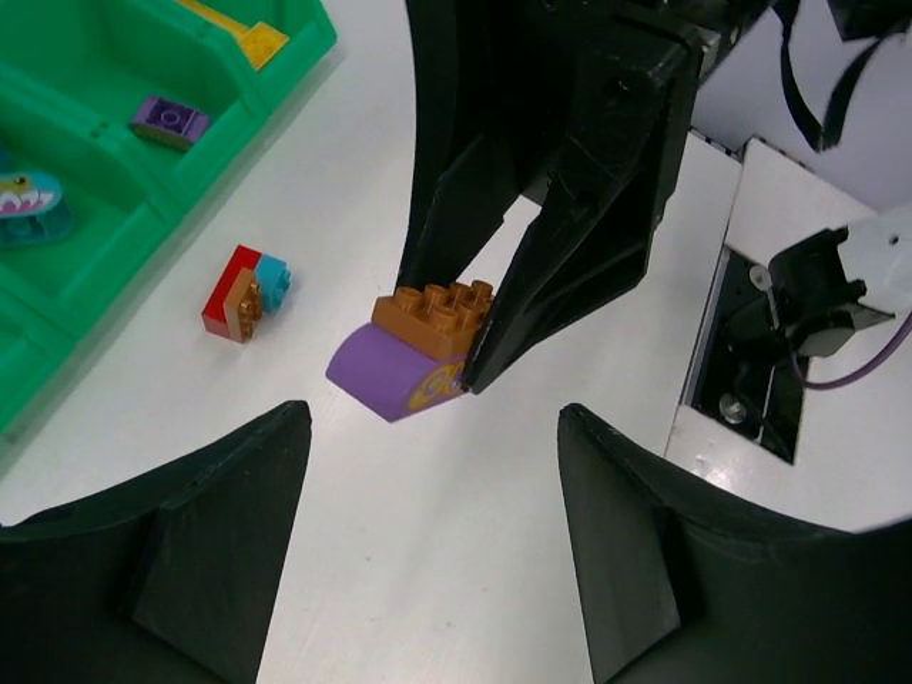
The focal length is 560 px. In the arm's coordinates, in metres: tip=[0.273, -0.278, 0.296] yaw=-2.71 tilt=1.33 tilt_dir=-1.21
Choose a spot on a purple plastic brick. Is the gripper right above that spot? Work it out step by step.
Purple plastic brick: at (396, 381)
Going straight down, the gripper lands at: (331, 533)
Error right in the picture ≈ -0.005 m (measured in the arm's xy plane; from this camera angle, the point appears right of the landing spot)
Error up in the picture ≈ 0.017 m
Picture right, in the arm's axes = (cos(yaw), sin(yaw)) = (cos(-2.71), sin(-2.71)) = (-0.908, -0.418)
Picture up, in the arm's axes = (-sin(yaw), cos(yaw)) = (0.418, -0.908)
Move = error right × picture right + error up × picture up = -0.005 × (-0.908, -0.418) + 0.017 × (0.418, -0.908) = (0.012, -0.013) m
New position = tip + move = (0.273, -0.278) + (0.012, -0.013) = (0.285, -0.291) m
Distance to move = √(0.012² + (-0.013)²) = 0.018 m
Lined up (within 0.02 m)? 0.018 < 0.02, so yes
